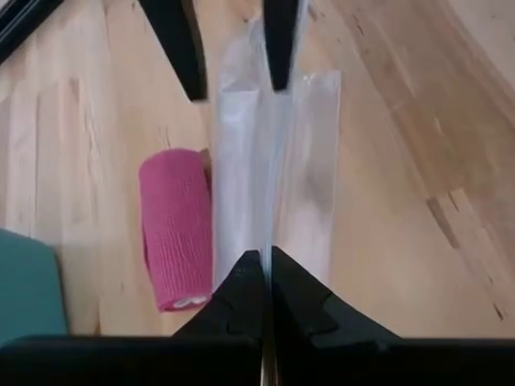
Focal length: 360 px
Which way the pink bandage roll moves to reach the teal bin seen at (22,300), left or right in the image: left.
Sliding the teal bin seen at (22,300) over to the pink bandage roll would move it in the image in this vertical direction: up.
